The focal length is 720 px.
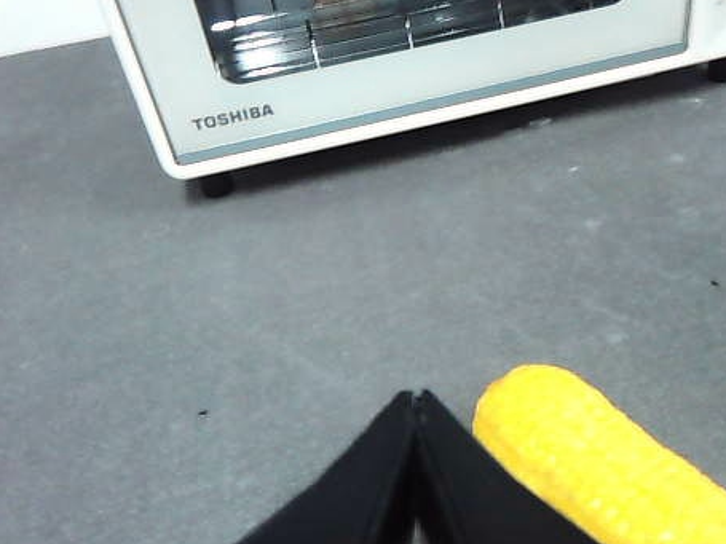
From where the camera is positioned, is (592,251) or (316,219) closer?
(592,251)

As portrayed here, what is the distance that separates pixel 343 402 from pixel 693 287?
15.4cm

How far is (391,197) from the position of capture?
0.395 meters

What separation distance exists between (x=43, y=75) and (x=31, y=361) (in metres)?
0.389

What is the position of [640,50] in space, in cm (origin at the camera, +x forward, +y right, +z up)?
(39.8, 15.6, 12.5)

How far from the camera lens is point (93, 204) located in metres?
0.444

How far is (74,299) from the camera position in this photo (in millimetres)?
369

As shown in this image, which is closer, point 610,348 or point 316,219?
point 610,348

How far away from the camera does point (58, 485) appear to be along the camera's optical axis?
0.908 ft

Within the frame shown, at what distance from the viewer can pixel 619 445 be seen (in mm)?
191

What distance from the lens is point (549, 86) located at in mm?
394

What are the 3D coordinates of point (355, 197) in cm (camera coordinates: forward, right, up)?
(40.1, -0.4, 4.2)

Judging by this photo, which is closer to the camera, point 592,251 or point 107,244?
point 592,251

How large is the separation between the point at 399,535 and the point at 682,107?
0.387 meters

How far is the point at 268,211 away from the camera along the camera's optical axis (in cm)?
40.4

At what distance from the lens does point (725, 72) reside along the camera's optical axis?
42.7 cm

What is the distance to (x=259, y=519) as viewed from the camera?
249 millimetres

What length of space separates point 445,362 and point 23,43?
1.964 ft

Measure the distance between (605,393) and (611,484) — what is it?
85mm

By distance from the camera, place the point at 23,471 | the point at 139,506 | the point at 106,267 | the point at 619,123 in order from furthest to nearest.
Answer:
the point at 619,123 → the point at 106,267 → the point at 23,471 → the point at 139,506

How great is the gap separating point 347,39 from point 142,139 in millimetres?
197

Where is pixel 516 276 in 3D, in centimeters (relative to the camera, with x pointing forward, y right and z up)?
(32.4, 6.9, -0.2)

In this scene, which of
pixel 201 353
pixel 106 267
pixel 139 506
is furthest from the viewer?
pixel 106 267
